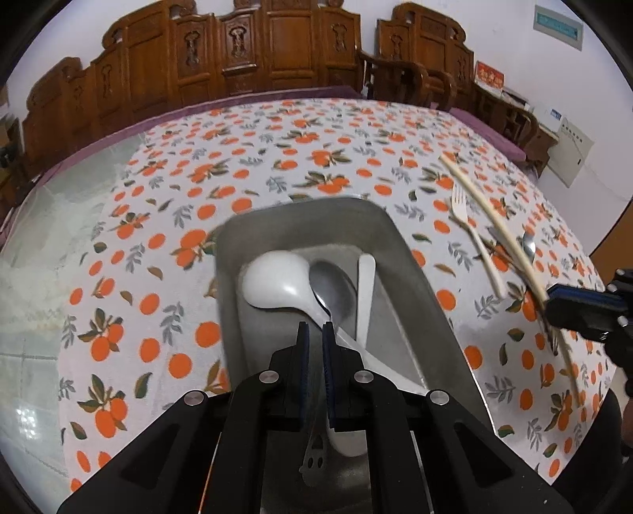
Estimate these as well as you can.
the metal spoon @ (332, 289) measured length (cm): 5.5
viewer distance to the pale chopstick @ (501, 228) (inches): 10.1
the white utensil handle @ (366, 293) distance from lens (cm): 18.2
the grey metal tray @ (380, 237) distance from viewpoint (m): 0.183
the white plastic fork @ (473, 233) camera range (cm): 23.9
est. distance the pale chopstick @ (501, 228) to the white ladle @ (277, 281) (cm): 30.0
